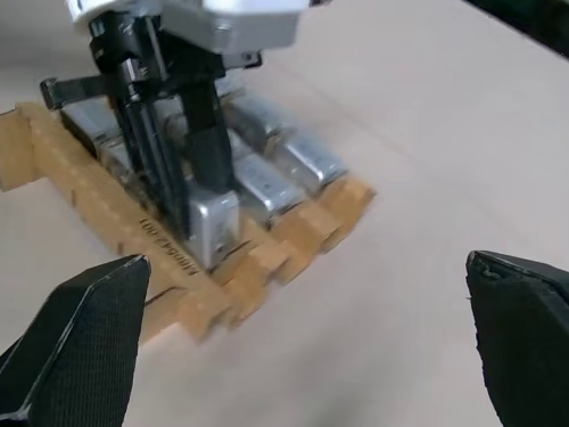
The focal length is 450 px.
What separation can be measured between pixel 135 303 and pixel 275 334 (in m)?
0.180

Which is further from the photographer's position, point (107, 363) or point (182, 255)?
point (182, 255)

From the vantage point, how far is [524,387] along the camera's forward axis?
7.6cm

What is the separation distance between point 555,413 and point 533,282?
0.021 meters

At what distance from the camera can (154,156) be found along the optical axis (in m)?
0.212

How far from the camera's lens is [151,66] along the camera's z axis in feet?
0.639

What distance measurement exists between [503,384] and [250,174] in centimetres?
20.0

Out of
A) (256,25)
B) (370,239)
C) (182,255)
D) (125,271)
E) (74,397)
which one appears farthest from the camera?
(370,239)

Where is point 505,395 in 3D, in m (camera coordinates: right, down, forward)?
(0.040, 0.033, 0.082)

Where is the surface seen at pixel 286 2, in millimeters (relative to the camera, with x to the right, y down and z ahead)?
(0, -78, 170)

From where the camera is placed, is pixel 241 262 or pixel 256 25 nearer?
pixel 256 25

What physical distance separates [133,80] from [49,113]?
108 millimetres

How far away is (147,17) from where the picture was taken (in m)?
0.189

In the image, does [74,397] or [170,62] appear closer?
[74,397]

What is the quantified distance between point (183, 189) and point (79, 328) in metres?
0.162

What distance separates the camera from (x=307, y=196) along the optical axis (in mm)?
281

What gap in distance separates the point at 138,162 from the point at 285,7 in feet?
0.329

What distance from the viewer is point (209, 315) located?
0.215 meters

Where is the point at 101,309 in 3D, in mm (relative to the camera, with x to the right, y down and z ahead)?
(-31, 16, 74)

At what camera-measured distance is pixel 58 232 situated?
26.8 centimetres

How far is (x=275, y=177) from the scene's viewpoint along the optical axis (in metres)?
0.269

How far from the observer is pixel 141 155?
0.212 m

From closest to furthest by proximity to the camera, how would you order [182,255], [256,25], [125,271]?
[125,271] < [256,25] < [182,255]
